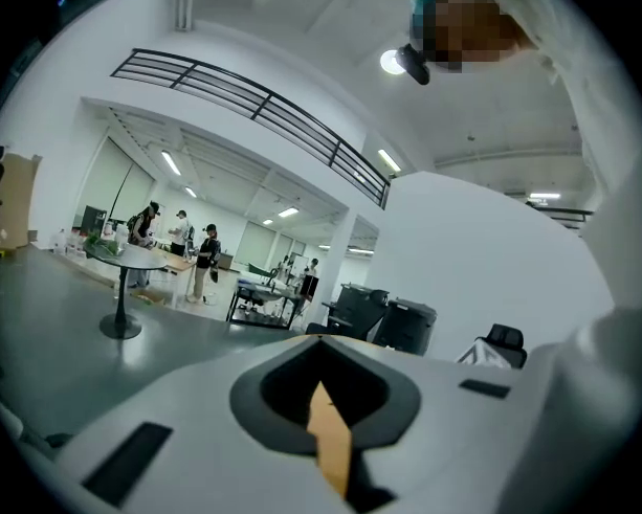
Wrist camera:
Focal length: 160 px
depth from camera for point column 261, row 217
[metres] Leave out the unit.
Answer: 4.668
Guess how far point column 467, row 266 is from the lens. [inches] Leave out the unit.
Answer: 67.0
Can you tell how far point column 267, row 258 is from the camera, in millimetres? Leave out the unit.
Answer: 5092
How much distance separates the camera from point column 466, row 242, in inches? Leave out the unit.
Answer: 70.7
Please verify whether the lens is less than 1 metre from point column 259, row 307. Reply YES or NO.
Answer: NO
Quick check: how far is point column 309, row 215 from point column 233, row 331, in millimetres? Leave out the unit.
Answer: 3129
